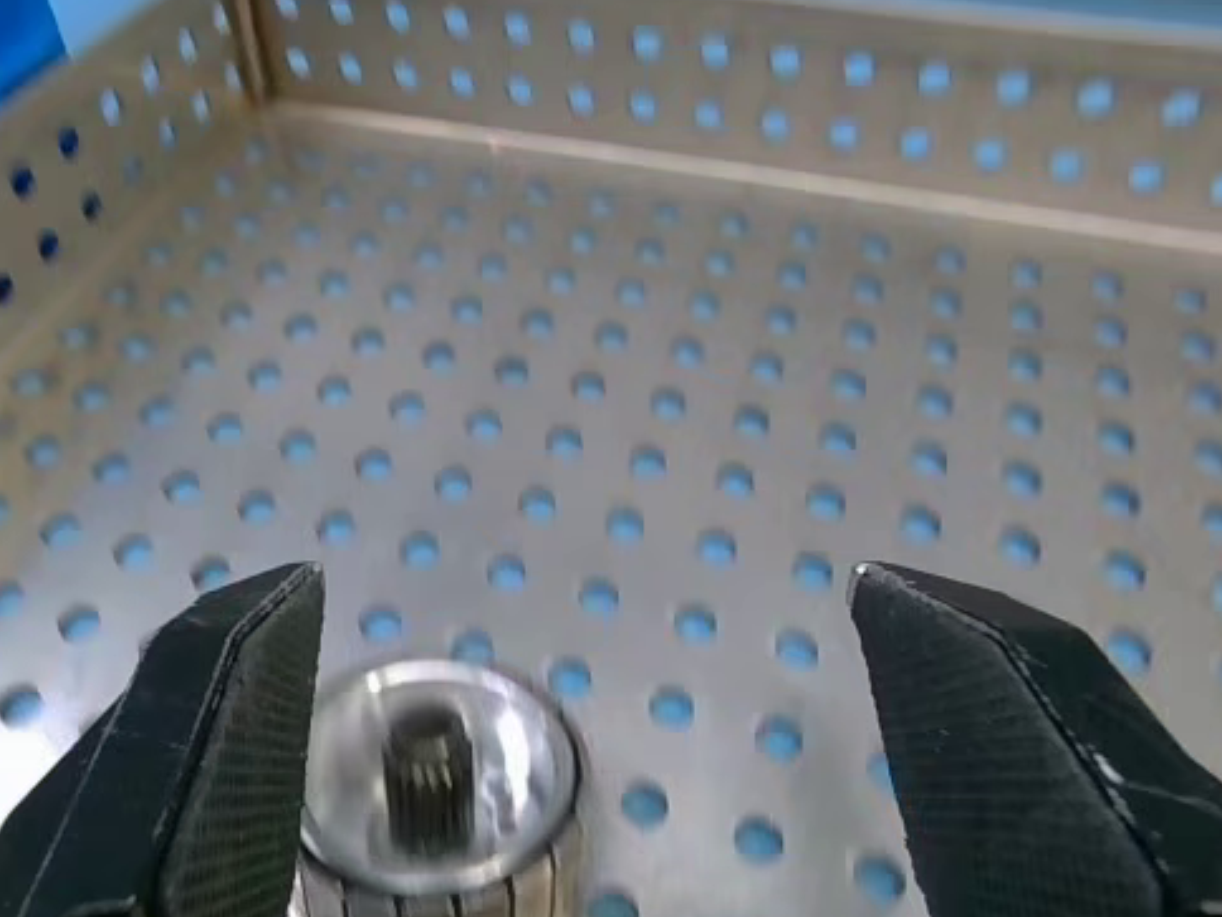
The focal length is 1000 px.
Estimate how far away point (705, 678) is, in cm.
14.4
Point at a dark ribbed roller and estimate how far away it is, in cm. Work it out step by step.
Position in the image: (427, 766)
Endpoints: (429, 706), (429, 855)
Apparent size = 855 - 706 = 149 px
True size ≈ 1.6 cm
Distance = focal length × true size / apparent size = 1000 × 1.6 / 149 = 10.7 cm
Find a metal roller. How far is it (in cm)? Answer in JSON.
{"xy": [440, 875], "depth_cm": 10.2}
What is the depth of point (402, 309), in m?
0.204
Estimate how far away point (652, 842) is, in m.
0.128
